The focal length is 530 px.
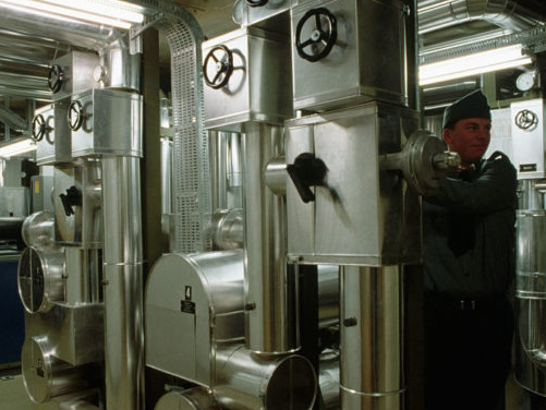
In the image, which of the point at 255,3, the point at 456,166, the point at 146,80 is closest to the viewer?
the point at 456,166

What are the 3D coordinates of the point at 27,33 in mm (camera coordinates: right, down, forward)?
(-1297, -907, 2776)

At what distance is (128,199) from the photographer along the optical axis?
2.80 metres

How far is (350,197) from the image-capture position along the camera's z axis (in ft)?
4.95

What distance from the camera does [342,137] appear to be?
1.53 m

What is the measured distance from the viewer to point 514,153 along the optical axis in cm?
358

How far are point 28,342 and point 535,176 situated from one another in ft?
11.2

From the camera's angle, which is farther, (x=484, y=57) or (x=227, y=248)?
(x=484, y=57)

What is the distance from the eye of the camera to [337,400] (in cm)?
248

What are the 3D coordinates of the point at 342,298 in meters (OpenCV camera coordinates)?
(0.21, 0.28, 1.59)

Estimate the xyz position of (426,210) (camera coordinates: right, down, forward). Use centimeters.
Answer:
(59, 3, 212)

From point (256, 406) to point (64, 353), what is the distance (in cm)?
167

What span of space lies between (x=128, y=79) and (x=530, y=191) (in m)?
2.64

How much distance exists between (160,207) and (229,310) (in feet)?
3.92

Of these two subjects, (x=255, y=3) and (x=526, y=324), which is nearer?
(x=255, y=3)

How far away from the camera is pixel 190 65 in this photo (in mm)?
2673

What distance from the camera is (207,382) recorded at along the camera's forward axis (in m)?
2.01

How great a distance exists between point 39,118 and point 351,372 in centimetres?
259

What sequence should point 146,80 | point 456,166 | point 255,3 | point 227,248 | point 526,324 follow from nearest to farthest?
1. point 456,166
2. point 255,3
3. point 227,248
4. point 146,80
5. point 526,324

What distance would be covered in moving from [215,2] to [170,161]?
1.80 meters

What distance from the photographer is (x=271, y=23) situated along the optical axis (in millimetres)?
1909

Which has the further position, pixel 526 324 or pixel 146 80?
pixel 526 324

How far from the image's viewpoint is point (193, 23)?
105 inches
